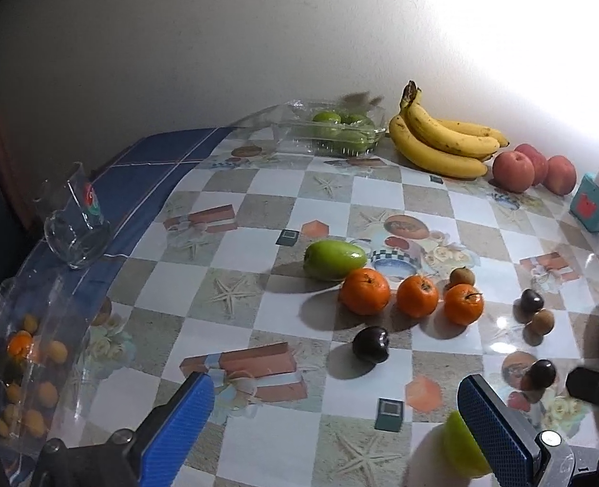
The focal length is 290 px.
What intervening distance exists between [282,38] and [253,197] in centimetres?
34.8

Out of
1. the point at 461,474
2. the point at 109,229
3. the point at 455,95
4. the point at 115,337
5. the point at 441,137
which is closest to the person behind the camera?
the point at 461,474

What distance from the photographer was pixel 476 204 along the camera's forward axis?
0.355m

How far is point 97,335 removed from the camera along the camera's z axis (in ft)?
0.774

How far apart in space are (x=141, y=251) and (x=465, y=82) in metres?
0.593

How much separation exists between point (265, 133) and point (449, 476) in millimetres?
572

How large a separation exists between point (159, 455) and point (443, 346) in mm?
225

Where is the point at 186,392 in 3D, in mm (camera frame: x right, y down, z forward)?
(-41, 50, 88)

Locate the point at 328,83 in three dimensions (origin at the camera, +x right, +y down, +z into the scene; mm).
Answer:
(46, -310, 503)

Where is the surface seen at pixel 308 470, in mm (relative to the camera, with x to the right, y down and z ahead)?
(2, 149, 152)

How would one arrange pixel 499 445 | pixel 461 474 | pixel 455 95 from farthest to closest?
pixel 455 95 > pixel 461 474 > pixel 499 445

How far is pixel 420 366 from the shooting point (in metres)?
0.202

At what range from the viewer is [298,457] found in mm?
159

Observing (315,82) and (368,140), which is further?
(315,82)

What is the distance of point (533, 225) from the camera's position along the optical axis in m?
0.325

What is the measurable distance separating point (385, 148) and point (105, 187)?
1.682ft

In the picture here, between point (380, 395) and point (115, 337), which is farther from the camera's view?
point (115, 337)

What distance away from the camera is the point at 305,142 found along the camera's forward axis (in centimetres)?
46.7

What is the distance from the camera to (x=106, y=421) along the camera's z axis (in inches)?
6.86

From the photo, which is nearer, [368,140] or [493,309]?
[493,309]

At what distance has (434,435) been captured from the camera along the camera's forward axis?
15.9 centimetres

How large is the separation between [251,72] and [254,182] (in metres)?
0.292

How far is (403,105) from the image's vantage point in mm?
426
